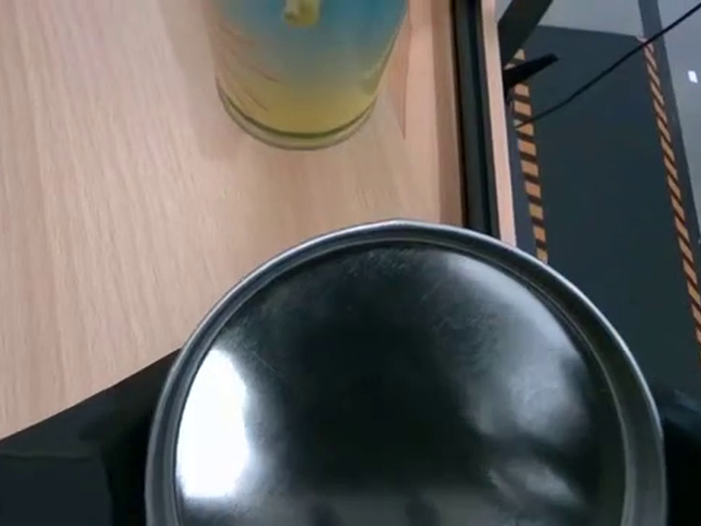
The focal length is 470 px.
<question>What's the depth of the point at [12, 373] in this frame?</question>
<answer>0.16 metres</answer>
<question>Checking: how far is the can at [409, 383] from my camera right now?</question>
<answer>0.07 metres</answer>
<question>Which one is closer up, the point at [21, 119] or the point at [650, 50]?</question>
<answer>the point at [21, 119]</answer>
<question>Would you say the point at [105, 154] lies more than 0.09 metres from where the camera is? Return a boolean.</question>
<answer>true</answer>
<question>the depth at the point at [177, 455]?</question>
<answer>0.07 metres</answer>
